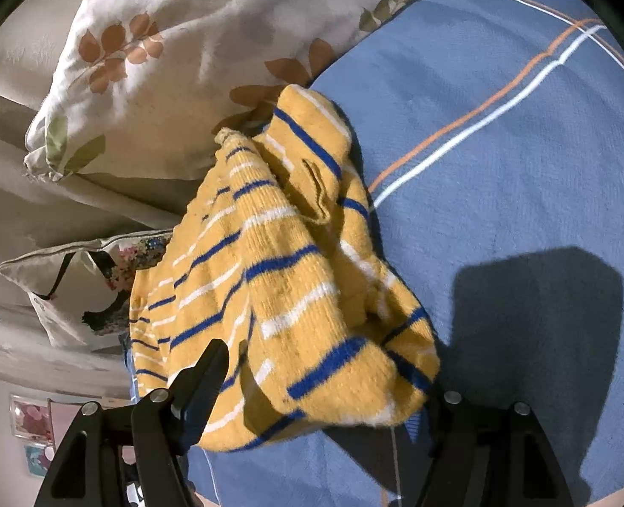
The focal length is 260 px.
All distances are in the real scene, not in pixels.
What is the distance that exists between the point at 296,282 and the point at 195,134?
0.22 metres

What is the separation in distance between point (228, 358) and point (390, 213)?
0.10 metres

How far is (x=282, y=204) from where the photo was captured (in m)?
0.11

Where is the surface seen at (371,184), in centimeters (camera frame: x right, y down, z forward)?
(3.2, -3.7, 13.4)

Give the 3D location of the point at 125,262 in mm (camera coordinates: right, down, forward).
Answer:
(-301, 9, 343)

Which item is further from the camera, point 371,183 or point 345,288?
point 371,183

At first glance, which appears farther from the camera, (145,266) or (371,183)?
(145,266)

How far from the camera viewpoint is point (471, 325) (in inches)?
3.36

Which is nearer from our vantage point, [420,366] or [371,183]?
[420,366]

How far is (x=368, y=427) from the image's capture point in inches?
4.09

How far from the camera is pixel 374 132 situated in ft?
0.46

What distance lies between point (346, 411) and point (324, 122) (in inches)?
5.42

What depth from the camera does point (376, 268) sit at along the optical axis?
110 mm

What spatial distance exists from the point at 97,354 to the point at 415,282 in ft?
2.59

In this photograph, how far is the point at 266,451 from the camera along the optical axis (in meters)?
0.14

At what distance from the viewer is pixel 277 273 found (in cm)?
9.2

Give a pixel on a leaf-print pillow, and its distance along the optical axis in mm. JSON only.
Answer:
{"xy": [171, 66], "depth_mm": 144}

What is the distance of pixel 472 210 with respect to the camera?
0.308 feet
